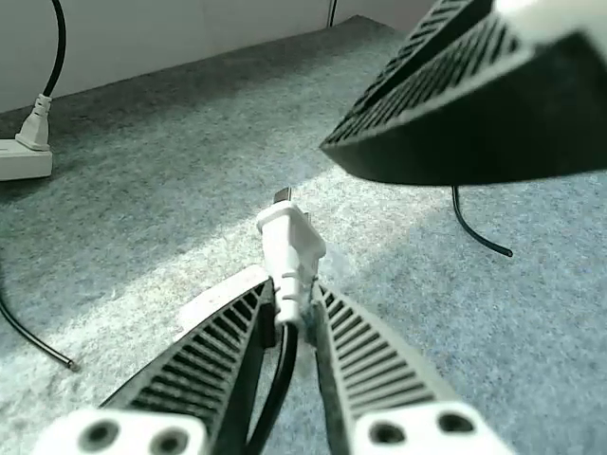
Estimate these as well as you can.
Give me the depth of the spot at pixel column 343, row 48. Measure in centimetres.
58.3
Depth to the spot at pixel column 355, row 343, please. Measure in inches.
4.0
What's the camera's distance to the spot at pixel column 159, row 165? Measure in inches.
13.6
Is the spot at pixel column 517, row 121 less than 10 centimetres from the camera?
yes
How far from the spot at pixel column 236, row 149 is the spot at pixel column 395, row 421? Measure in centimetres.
32.0
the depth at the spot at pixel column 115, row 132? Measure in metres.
0.381
